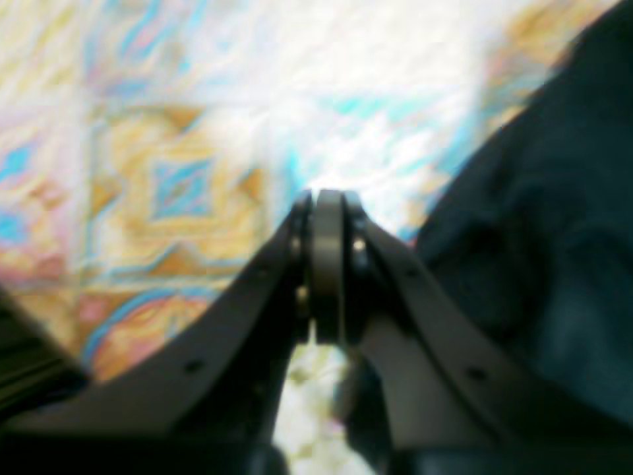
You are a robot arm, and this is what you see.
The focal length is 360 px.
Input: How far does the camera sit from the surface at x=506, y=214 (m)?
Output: 0.152 m.
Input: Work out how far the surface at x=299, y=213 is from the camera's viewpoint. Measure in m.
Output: 0.106 m.
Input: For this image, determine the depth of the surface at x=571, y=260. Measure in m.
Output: 0.149 m.
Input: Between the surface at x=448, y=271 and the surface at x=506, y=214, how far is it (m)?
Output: 0.035 m.
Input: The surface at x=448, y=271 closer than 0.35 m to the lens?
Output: Yep.
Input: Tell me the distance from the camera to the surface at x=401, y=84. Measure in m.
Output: 0.166 m.
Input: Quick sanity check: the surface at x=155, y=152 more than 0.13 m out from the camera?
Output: Yep.
